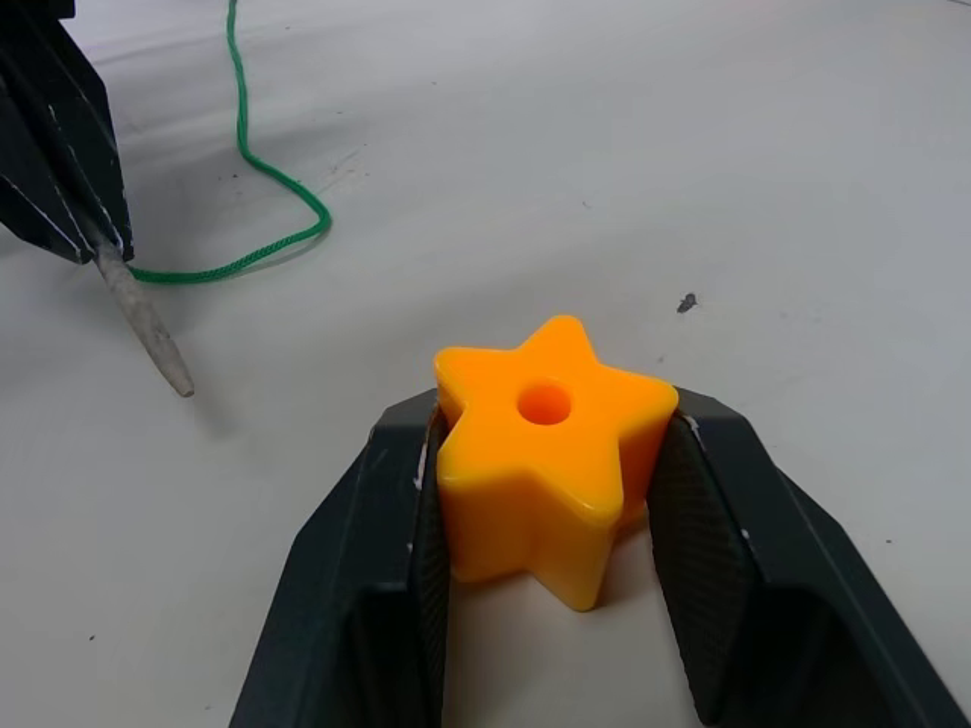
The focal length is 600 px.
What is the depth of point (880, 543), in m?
0.09
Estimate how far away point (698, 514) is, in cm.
7.1
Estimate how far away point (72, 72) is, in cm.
12.1
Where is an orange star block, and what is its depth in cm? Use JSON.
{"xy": [549, 451], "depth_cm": 7.4}
